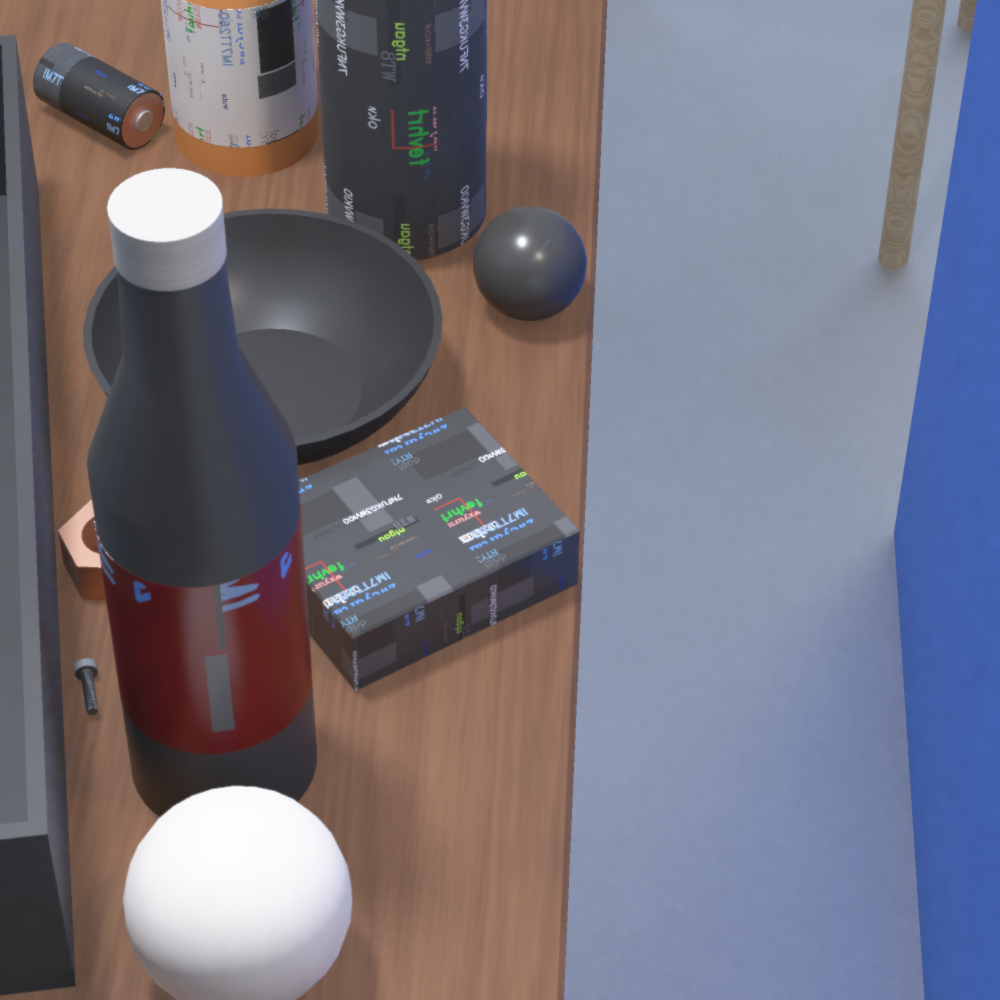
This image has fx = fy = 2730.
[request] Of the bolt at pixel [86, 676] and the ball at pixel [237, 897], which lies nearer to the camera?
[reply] the ball
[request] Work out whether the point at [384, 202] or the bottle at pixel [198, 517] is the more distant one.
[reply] the point at [384, 202]
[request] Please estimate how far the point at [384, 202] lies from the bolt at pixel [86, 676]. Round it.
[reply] 9 inches
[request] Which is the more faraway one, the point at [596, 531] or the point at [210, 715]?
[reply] the point at [596, 531]
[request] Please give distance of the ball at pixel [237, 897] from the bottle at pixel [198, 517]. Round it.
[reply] 4 inches
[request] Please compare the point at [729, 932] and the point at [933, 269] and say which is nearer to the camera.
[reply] the point at [729, 932]
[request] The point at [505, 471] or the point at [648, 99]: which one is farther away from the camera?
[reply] the point at [648, 99]
